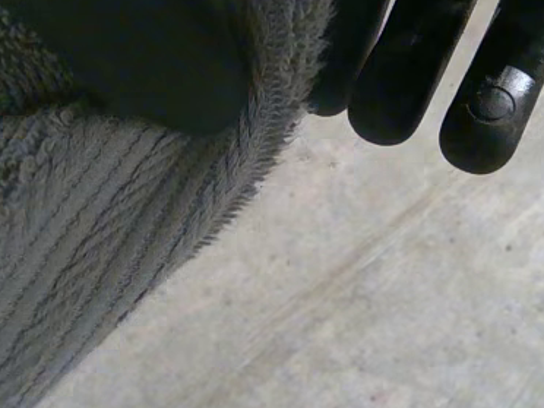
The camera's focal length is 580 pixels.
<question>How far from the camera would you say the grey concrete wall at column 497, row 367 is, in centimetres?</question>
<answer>70.5</answer>
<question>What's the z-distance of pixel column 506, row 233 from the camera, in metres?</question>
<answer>0.777</answer>
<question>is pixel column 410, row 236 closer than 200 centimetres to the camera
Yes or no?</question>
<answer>yes</answer>
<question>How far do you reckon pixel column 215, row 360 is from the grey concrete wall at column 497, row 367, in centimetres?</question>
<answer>34.7</answer>
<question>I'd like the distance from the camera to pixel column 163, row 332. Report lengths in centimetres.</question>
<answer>76.1</answer>
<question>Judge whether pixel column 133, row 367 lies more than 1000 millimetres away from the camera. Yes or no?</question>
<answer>no</answer>
